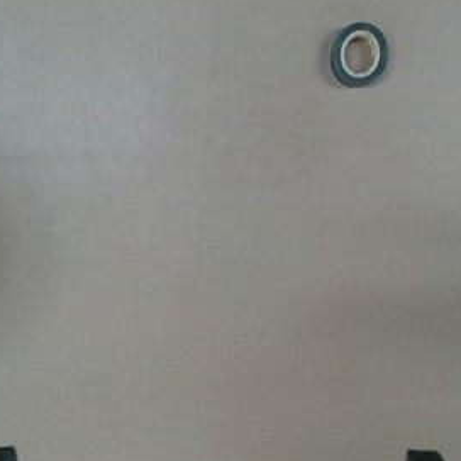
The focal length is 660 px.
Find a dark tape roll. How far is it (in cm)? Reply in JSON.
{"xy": [366, 33], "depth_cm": 59.3}
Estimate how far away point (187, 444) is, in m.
0.645
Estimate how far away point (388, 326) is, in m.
0.633
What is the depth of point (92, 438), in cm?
64.4
